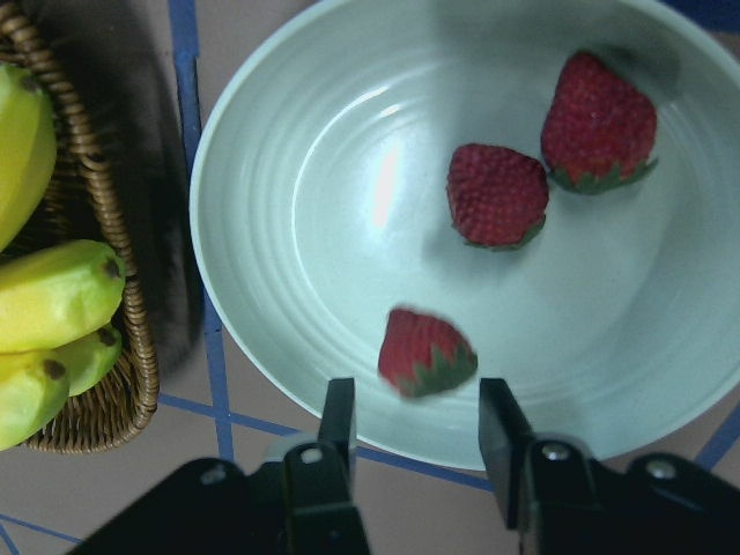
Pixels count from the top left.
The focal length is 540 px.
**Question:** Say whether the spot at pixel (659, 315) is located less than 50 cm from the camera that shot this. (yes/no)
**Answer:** yes

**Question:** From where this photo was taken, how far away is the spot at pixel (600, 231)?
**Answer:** Looks like 18.2 cm.

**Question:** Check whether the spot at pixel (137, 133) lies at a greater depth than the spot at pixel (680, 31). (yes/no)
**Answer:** yes

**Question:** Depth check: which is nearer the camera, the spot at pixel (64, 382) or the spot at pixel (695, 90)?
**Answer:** Closer: the spot at pixel (695, 90)

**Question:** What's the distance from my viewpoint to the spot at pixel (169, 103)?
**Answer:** The depth is 19.6 cm.

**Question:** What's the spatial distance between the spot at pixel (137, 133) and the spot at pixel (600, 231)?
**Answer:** Roughly 17.3 cm.

